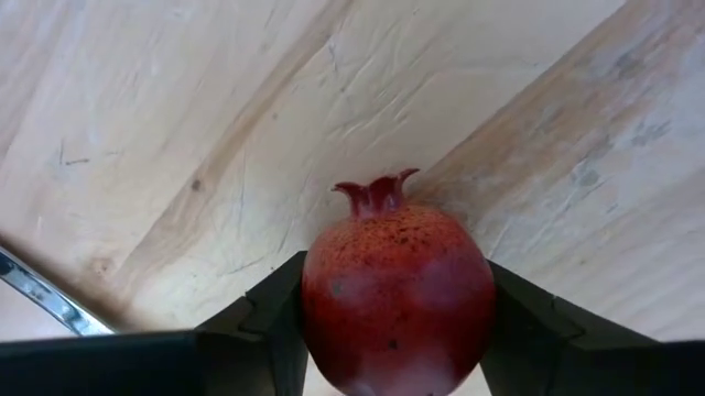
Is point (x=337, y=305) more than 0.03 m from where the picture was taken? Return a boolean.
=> true
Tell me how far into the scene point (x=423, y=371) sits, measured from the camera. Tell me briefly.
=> It's 0.071 m away.
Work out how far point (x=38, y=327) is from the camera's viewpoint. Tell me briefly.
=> It's roughly 0.140 m from the lens.
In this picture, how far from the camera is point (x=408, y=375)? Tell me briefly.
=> 0.071 m from the camera.
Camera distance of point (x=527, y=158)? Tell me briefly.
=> The depth is 0.088 m.
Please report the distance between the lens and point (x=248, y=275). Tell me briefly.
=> Point (x=248, y=275) sits about 0.116 m away.
